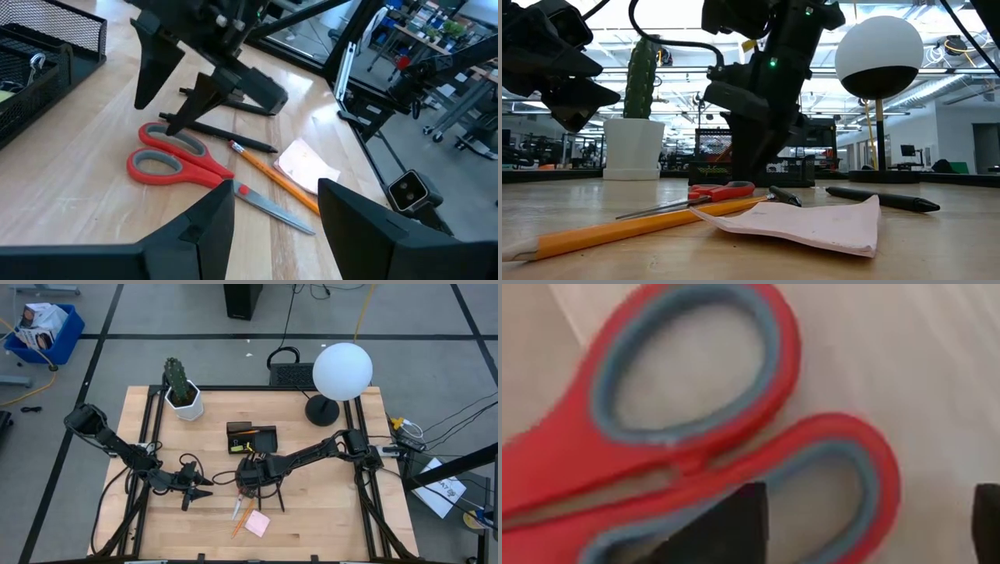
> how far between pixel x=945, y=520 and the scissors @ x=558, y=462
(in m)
The Euclidean distance from pixel x=945, y=520 to the scissors @ x=558, y=462 measures 0.08 m.
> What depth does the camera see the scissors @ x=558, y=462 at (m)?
In this image, the depth of the scissors @ x=558, y=462 is roughly 0.12 m.
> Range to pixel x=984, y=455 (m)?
Pixel x=984, y=455 has a depth from the camera of 0.13 m.
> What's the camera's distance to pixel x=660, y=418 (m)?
From the viewpoint of this photo, pixel x=660, y=418 is 0.13 m away.
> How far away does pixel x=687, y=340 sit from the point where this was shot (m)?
In camera coordinates, pixel x=687, y=340 has a depth of 0.13 m.
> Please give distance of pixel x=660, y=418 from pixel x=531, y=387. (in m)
The distance of pixel x=660, y=418 from pixel x=531, y=387 is about 0.03 m.
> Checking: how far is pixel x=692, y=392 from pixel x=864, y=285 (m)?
In the real scene, pixel x=692, y=392 and pixel x=864, y=285 are separated by 0.05 m, point to point.
